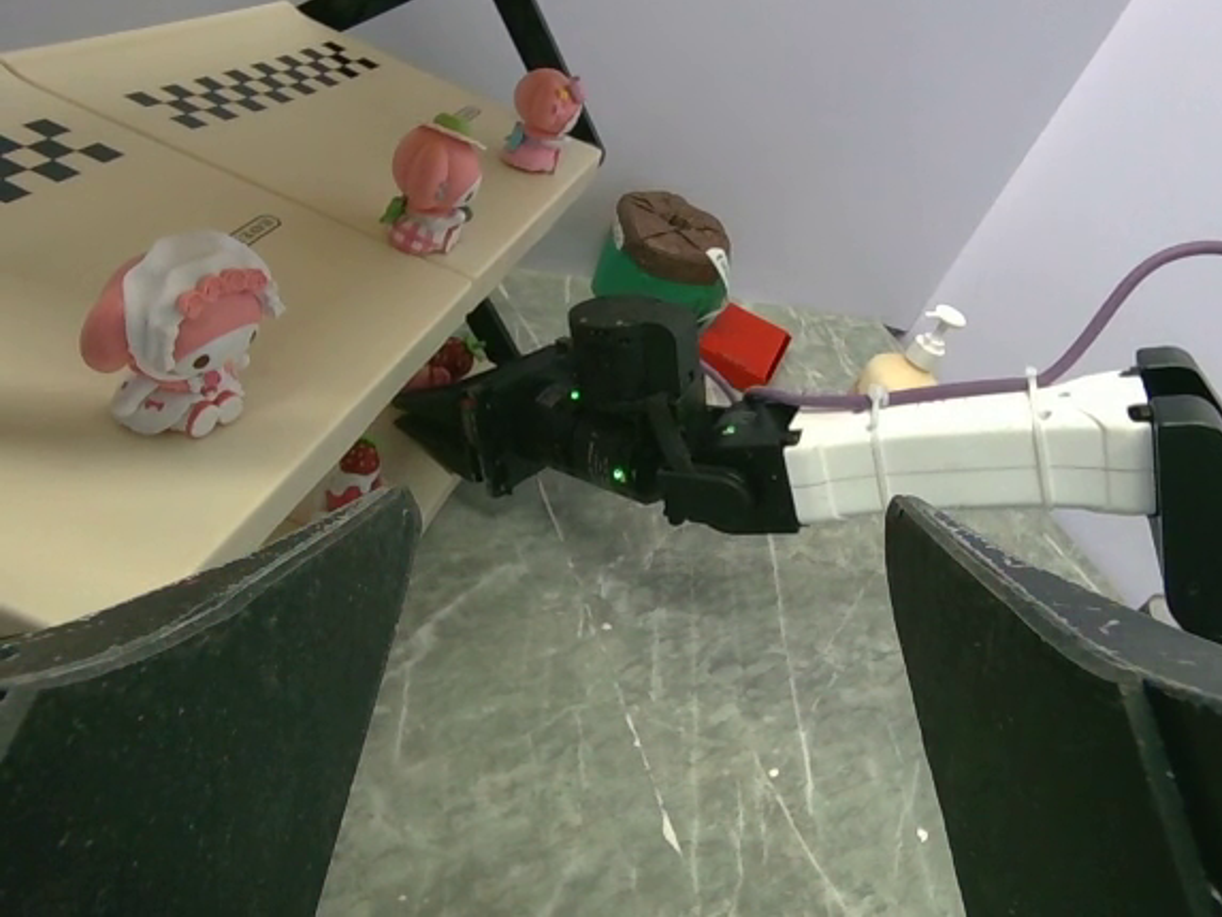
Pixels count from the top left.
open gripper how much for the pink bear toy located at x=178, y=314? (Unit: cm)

Roughly 4.4 centimeters.

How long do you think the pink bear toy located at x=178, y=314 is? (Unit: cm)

Roughly 6.6 centimeters.

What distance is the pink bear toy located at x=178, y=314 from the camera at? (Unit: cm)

Roughly 22.9 centimeters.

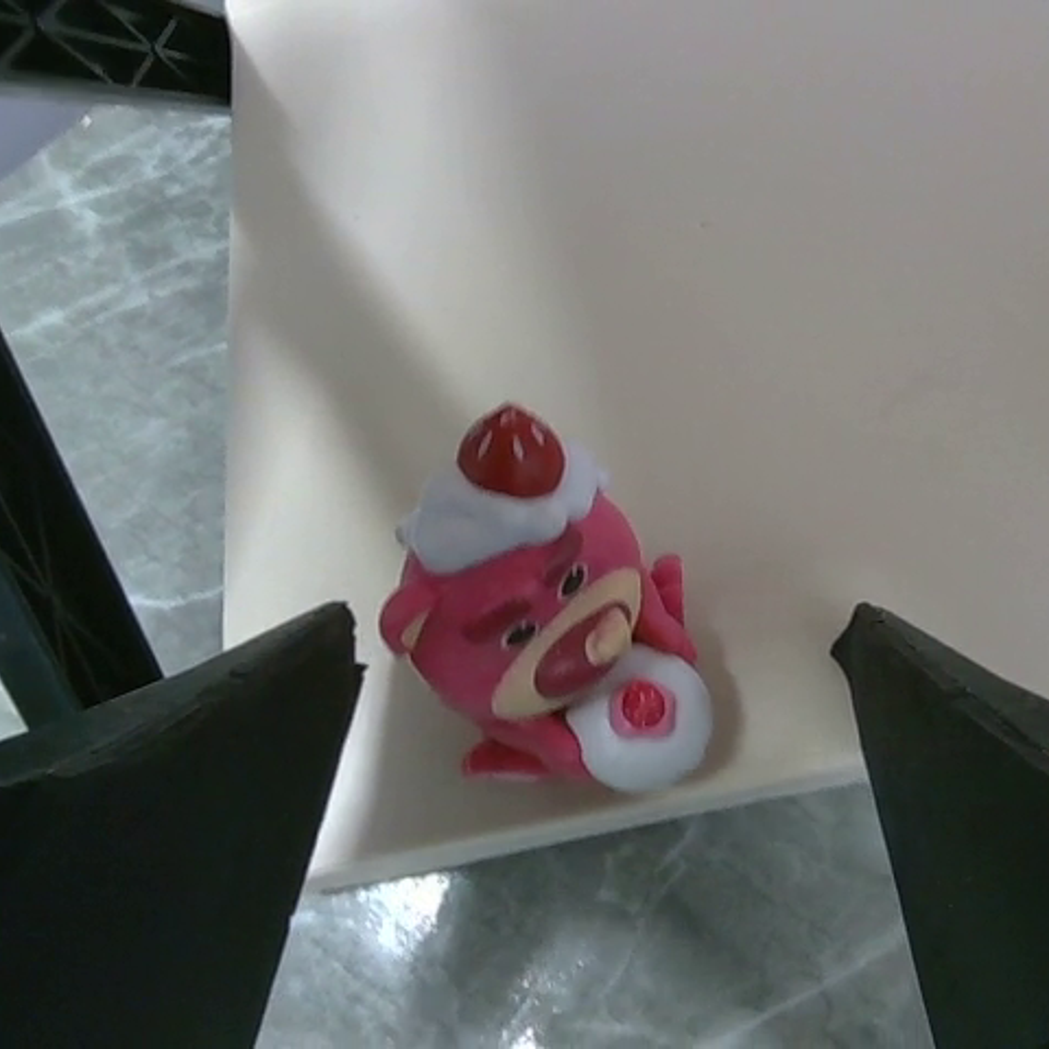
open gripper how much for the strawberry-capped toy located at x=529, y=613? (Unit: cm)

Roughly 3.4 centimeters.

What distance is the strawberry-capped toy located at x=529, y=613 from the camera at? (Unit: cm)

Roughly 11.1 centimeters.

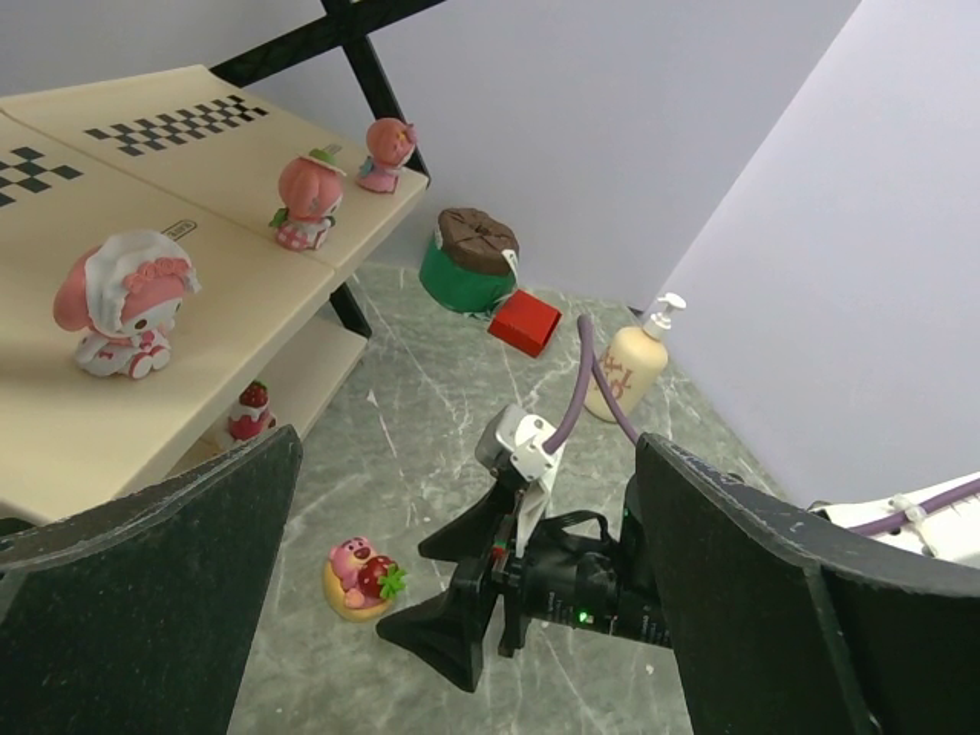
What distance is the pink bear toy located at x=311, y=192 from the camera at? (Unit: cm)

Roughly 36.0 centimeters.

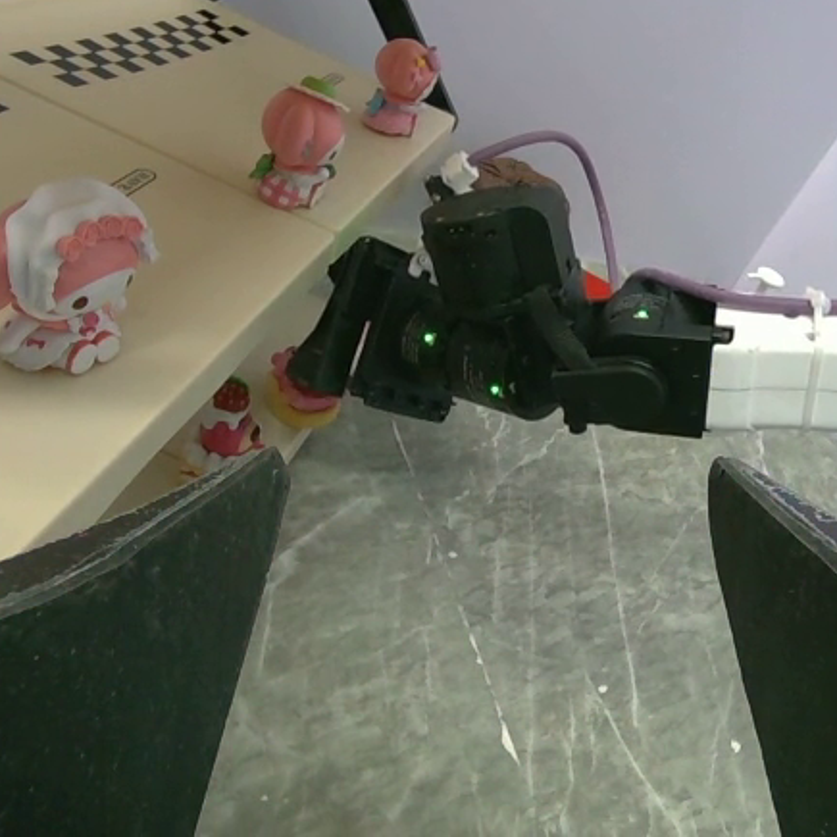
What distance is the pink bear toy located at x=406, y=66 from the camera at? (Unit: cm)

Roughly 46.6 centimeters.

